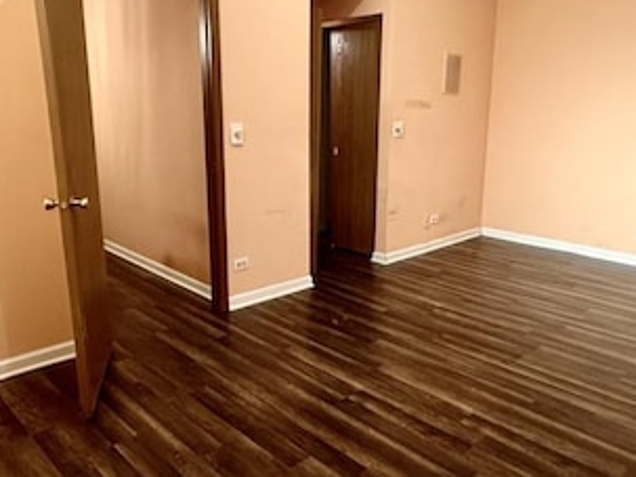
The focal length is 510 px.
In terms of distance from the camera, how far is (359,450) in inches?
83.4

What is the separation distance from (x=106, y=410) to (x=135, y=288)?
1670 millimetres

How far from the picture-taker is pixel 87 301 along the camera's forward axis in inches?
93.4

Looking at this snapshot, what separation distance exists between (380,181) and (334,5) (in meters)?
1.68

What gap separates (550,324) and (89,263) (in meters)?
2.78

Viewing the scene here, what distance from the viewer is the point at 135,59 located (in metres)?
4.22

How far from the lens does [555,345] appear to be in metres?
3.01

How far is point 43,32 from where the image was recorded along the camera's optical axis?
2.04 metres

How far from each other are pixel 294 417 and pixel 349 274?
209 cm

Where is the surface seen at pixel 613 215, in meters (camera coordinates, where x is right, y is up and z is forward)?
(2.84, 0.22, 4.68)

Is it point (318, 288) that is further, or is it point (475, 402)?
point (318, 288)

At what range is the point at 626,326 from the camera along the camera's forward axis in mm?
3274

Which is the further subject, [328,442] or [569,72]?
[569,72]

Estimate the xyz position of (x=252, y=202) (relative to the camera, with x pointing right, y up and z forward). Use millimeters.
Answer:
(-426, 250, 3560)

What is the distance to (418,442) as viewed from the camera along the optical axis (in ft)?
7.09

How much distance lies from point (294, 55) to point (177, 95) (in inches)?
35.9

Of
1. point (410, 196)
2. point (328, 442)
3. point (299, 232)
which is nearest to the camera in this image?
point (328, 442)

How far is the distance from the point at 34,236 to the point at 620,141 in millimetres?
4700

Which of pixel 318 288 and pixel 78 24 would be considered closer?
pixel 78 24

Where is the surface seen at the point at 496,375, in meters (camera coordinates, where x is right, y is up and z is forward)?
(0.96, -0.72, 2.68)

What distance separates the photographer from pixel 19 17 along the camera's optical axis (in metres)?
2.48

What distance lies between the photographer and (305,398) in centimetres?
251

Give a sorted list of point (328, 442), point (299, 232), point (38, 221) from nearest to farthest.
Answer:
point (328, 442)
point (38, 221)
point (299, 232)
